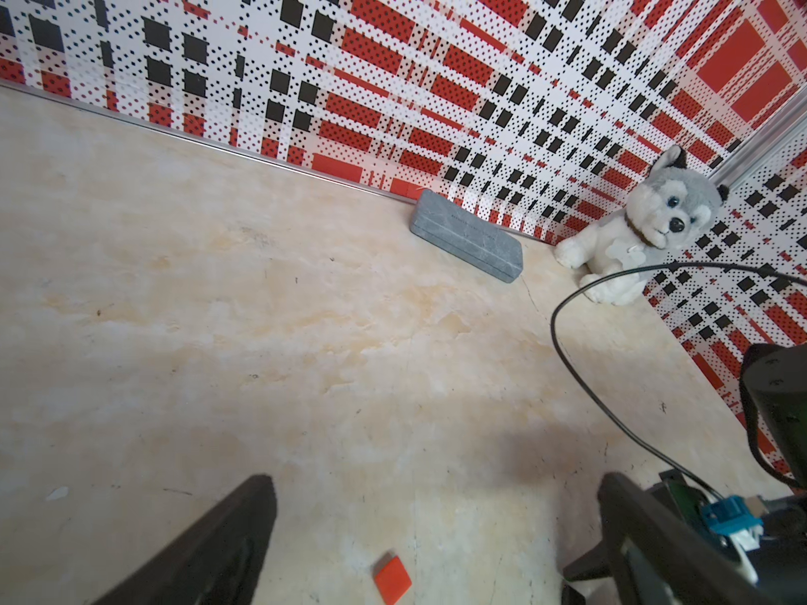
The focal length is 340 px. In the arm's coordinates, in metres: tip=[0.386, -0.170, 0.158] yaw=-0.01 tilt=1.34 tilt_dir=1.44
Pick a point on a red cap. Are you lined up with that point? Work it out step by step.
Red cap: at (393, 579)
Spot straight below the gripper: (310, 594)
Error right in the picture ≈ 0.045 m
Error up in the picture ≈ 0.009 m
Picture right, in the arm's axes = (cos(yaw), sin(yaw)) = (cos(-0.01), sin(-0.01)) = (1.000, -0.010)
Picture up, in the arm's axes = (-sin(yaw), cos(yaw)) = (0.010, 1.000)
Move = error right · picture right + error up · picture up = 0.045 · (1.000, -0.010) + 0.009 · (0.010, 1.000) = (0.045, 0.009) m
Goal = tip + move = (0.386, -0.170) + (0.045, 0.009) = (0.431, -0.161) m
Distance to move = √(0.045² + 0.009²) = 0.046 m
Lined up (within 0.02 m)? 0.046 ≥ 0.02, so no
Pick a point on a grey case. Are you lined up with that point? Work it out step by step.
Grey case: at (466, 243)
Spot straight below the gripper: (310, 594)
Error right in the picture ≈ 0.101 m
Error up in the picture ≈ 0.336 m
Picture right, in the arm's axes = (cos(yaw), sin(yaw)) = (cos(-0.01), sin(-0.01)) = (1.000, -0.010)
Picture up, in the arm's axes = (-sin(yaw), cos(yaw)) = (0.010, 1.000)
Move = error right · picture right + error up · picture up = 0.101 · (1.000, -0.010) + 0.336 · (0.010, 1.000) = (0.104, 0.335) m
Goal = tip + move = (0.386, -0.170) + (0.104, 0.335) = (0.490, 0.165) m
Distance to move = √(0.104² + 0.335²) = 0.351 m
Lined up (within 0.02 m)? 0.351 ≥ 0.02, so no
